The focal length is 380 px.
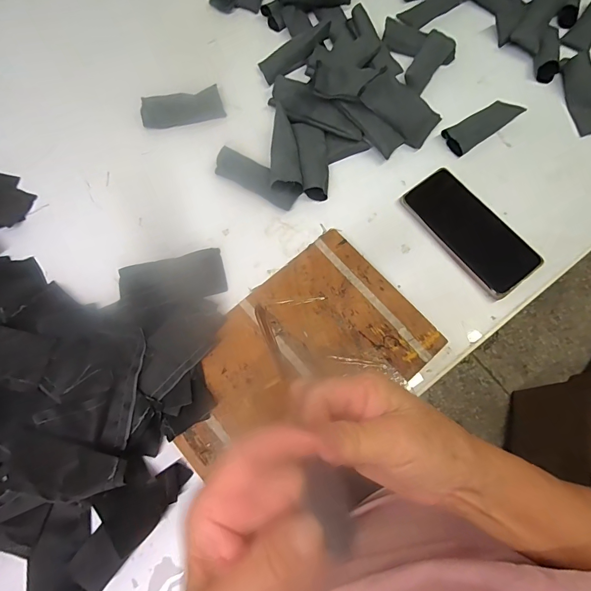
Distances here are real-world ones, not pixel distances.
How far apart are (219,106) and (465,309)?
0.392 m

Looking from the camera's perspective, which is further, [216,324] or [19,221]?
[19,221]

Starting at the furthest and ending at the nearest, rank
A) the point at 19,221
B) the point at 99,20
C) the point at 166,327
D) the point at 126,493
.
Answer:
1. the point at 99,20
2. the point at 19,221
3. the point at 166,327
4. the point at 126,493

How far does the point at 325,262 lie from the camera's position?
422 millimetres

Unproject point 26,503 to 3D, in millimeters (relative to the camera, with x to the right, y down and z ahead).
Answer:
(-241, 186, 338)

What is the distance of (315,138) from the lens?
0.463m

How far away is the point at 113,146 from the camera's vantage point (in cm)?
48.5

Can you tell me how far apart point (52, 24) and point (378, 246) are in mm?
574

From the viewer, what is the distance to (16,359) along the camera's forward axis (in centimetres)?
37.2

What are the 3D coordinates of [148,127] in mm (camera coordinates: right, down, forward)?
(-191, -218, 489)

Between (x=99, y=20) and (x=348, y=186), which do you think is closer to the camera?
(x=348, y=186)

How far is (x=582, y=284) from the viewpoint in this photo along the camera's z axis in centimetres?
125.9

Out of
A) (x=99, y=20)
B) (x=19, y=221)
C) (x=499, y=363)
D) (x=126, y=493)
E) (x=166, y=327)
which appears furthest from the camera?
(x=499, y=363)

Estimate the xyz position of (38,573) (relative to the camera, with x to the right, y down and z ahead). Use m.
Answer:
(-0.229, 0.248, 0.336)

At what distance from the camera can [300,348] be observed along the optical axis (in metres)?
0.390

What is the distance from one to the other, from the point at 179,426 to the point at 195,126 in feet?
1.202

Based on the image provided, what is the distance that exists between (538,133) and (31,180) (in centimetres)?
65.4

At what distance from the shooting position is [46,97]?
20.45 inches

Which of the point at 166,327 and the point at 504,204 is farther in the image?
the point at 504,204

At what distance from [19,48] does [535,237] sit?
0.736 meters

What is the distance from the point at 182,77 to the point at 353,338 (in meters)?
0.427

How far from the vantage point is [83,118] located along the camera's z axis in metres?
0.507

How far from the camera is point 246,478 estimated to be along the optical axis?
0.188 meters
